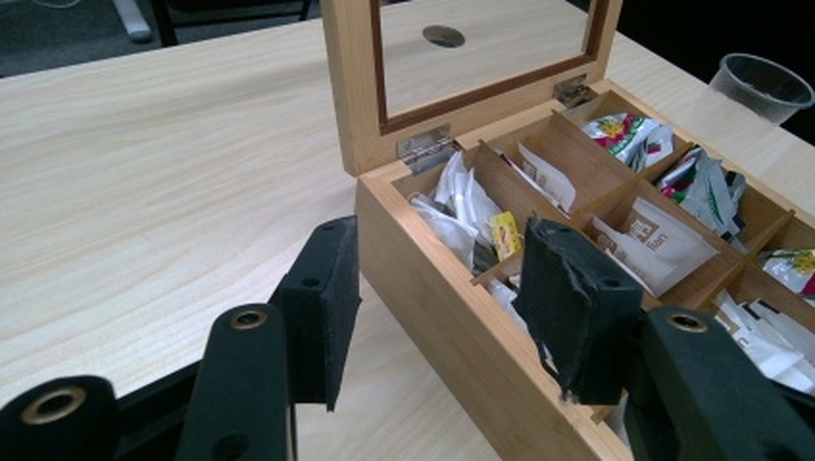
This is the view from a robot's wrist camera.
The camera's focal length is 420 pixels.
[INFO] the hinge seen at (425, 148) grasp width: 18 mm
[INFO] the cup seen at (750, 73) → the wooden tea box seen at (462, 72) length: 272 mm
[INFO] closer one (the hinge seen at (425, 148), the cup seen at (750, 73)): The hinge
